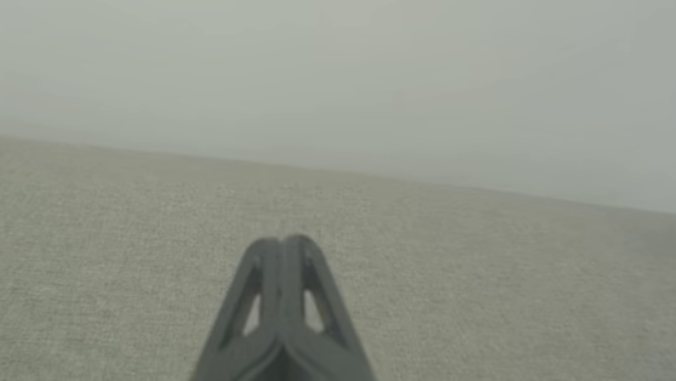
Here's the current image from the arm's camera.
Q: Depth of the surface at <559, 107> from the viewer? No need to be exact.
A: 68 cm
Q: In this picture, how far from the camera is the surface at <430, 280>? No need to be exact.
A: 35 cm
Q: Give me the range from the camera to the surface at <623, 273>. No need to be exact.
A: 41 cm
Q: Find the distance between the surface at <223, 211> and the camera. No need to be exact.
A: 38 cm
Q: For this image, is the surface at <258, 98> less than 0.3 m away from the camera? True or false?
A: False
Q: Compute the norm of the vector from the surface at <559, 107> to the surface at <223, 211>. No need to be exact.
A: 46 cm
